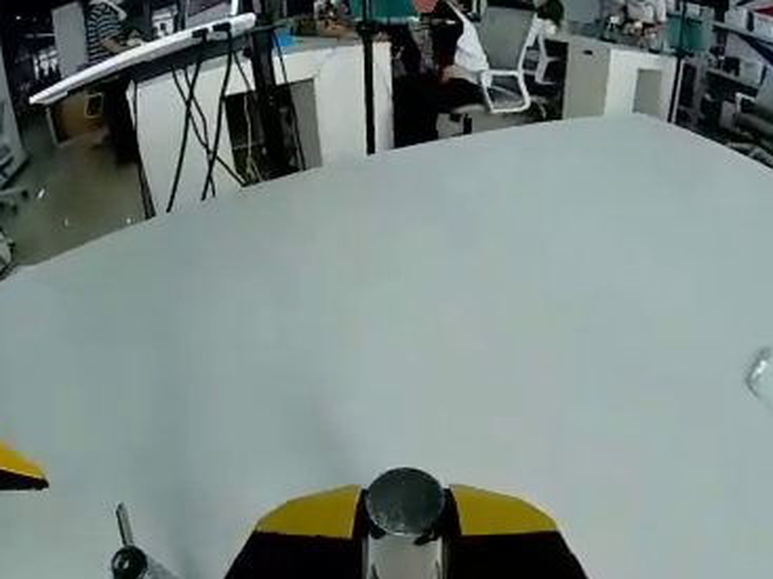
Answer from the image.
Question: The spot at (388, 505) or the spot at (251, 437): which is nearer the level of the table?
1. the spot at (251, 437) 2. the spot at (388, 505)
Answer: 1.

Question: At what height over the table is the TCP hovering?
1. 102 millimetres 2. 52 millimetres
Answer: 2.

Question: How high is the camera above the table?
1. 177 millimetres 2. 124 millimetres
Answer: 1.

